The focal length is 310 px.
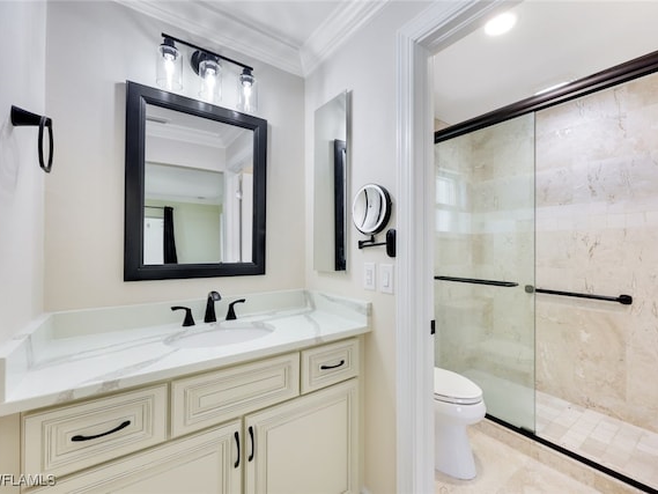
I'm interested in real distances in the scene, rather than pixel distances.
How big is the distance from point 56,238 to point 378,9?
65.0 inches

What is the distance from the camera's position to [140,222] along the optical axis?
56.3 inches

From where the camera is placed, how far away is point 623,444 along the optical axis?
177 cm

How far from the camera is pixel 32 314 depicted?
1.13 metres

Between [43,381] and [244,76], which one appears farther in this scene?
[244,76]

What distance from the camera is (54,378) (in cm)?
90

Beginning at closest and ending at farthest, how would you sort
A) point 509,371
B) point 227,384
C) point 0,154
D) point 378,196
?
point 0,154, point 227,384, point 378,196, point 509,371

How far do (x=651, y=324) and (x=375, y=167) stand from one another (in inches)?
83.1

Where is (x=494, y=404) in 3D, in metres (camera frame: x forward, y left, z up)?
(2.12, -1.17, -1.11)

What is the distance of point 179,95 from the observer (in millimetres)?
1515

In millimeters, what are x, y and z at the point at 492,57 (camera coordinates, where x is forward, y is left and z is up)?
(1748, -954, 1104)

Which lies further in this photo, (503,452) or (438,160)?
(438,160)

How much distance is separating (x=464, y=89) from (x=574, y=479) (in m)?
2.42

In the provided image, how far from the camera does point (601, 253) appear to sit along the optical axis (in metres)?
2.09

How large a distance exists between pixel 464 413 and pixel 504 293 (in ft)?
3.66

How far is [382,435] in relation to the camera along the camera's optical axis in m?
1.36

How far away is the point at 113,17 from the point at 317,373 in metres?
1.75

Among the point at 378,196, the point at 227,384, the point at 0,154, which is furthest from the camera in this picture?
the point at 378,196

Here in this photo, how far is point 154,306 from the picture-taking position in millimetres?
1452

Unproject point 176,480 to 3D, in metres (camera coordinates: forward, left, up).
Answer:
(1.02, 0.48, -0.74)

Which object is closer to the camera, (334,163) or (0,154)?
(0,154)

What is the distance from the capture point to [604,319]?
208 cm

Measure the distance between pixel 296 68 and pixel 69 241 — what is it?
144 centimetres
